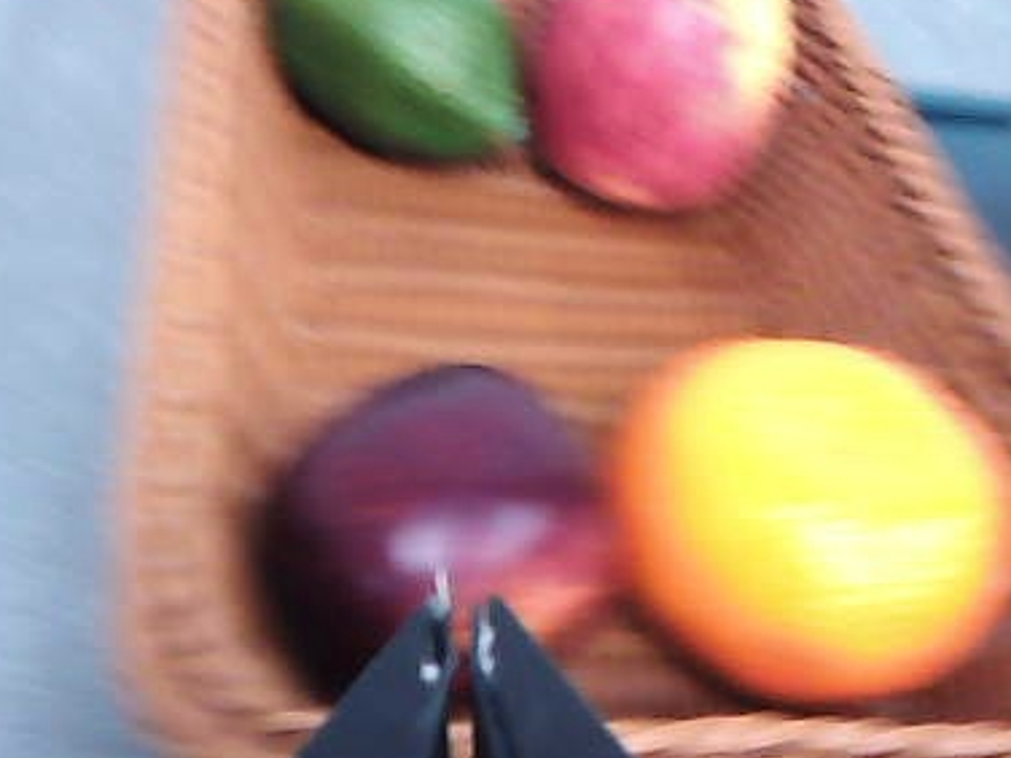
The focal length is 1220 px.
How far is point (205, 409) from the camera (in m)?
0.218
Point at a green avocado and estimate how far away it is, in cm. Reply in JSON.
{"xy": [393, 44], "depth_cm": 33.2}
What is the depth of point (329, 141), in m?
0.365
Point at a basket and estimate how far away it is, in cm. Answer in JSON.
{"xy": [321, 272], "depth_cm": 32.6}
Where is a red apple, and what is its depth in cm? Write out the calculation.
Position in the image: (662, 49)
Endpoints: (534, 51), (779, 104)
Size in the image = √((779 − 534)² + (104 − 51)²) = 251 px
Real size ≈ 6.9 cm
Distance from the camera = focal length × real size ÷ size in the image = 1220 × 6.9 ÷ 251 = 33.5 cm
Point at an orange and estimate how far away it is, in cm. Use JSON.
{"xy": [818, 506], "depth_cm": 22.2}
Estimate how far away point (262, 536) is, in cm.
22.7
